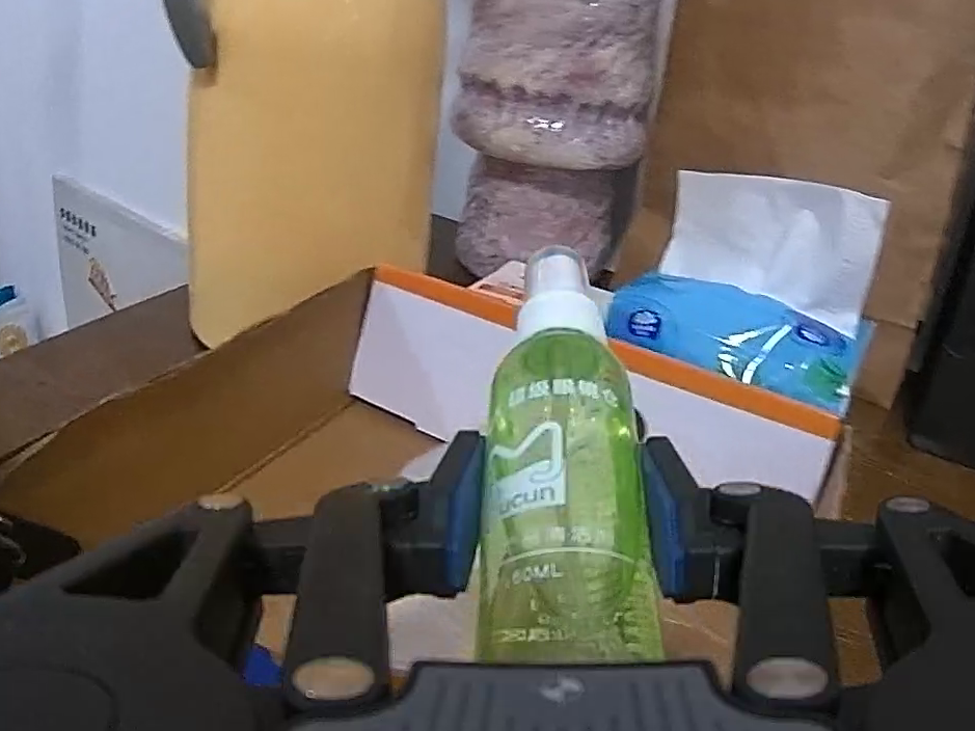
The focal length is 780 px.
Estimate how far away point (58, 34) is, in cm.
97.6
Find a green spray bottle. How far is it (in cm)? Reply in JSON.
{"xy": [567, 475], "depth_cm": 11.7}
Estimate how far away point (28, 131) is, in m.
1.096
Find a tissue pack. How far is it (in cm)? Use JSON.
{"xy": [733, 336], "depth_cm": 38.1}
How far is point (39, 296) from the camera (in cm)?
122.0
